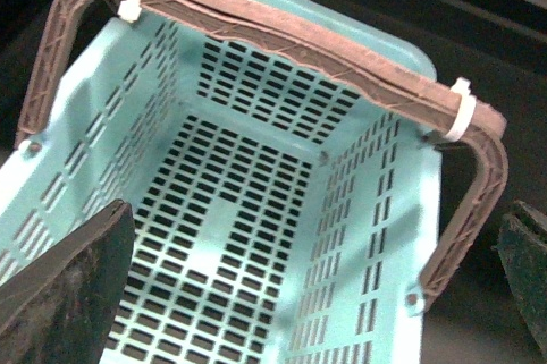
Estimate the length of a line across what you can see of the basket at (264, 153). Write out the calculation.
Actual size ≈ 28.5 cm
Edges: (20, 134), (426, 307)
Size in the image = √((426 − 20)² + (307 − 134)²) = 441 px
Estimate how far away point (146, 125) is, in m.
0.48
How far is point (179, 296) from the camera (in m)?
0.44
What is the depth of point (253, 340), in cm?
43.2
